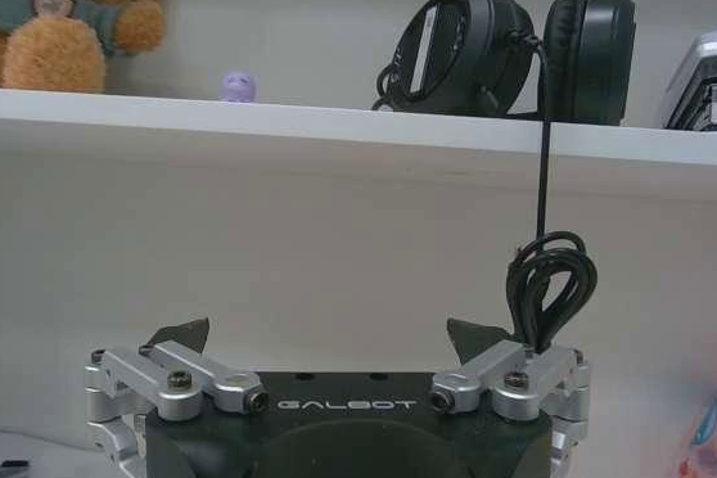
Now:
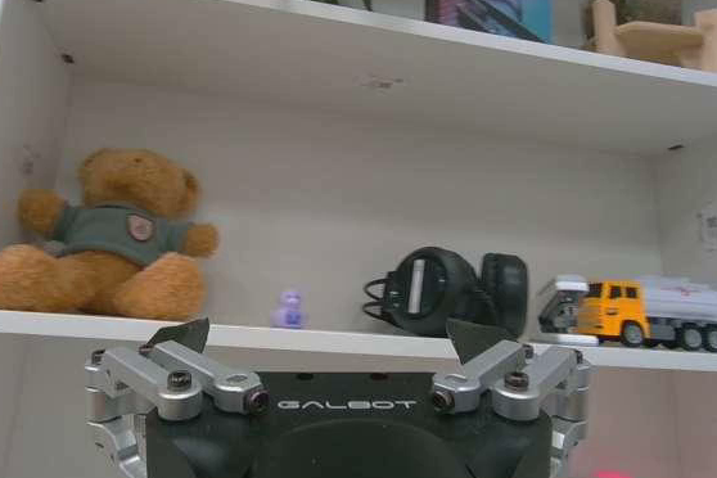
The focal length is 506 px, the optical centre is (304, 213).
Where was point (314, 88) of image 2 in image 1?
out of view
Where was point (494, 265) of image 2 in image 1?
[567, 5]
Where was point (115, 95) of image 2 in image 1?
out of view
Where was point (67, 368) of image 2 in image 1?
[26, 203]
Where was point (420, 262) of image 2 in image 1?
[433, 11]
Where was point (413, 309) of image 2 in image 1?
[415, 86]
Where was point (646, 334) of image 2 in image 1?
out of view
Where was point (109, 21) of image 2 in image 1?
out of view
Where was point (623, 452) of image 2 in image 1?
out of view
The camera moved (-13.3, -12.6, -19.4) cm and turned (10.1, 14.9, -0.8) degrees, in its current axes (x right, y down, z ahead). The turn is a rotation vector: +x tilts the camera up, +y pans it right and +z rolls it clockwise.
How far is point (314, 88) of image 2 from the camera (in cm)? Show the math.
In image 1: out of view, so can't triangulate
Estimated depth: about 69.9 cm
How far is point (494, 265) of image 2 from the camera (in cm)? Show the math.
In image 1: (567, 5)
Lens distortion: small
Corrected for the turn = (567, 5) rotated by (-10.1, -14.9, 0.8) degrees = (410, 119)
Shift in y = 119 - 265 = -146 px
Pixels from centre = 119 - 213 = -94 px
Depth = (focal length * move down - pixels from centre * move ahead) / shift = (506 * (-12.6) - (-94) * (-19.4)) / (-146) = (-6375.6 - 1823.6) / (-146) = -8199.2 / (-146) = 56.2 cm
